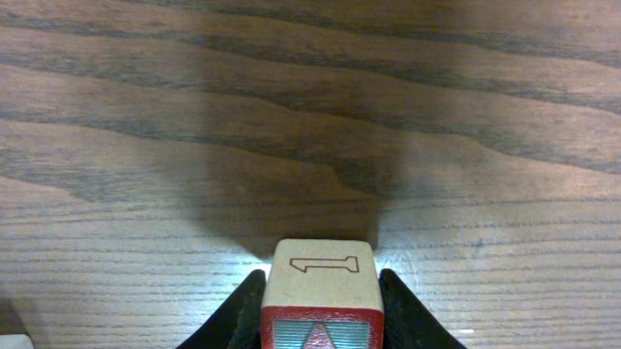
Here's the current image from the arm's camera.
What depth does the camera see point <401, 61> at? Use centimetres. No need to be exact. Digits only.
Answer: 9
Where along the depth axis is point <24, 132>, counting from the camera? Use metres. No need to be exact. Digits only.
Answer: 0.09
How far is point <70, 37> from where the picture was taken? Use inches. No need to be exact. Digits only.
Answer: 3
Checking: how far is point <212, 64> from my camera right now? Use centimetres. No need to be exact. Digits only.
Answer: 9
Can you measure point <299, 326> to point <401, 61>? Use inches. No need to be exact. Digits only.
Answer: 3
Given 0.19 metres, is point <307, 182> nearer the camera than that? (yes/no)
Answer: yes
